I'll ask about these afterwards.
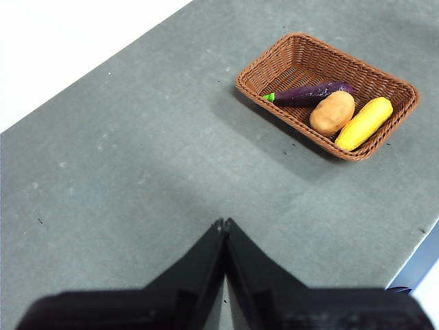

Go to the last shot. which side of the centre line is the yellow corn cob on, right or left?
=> Right.
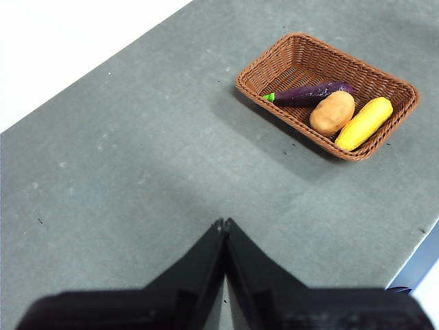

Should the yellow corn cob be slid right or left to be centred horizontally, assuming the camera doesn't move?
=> Left.
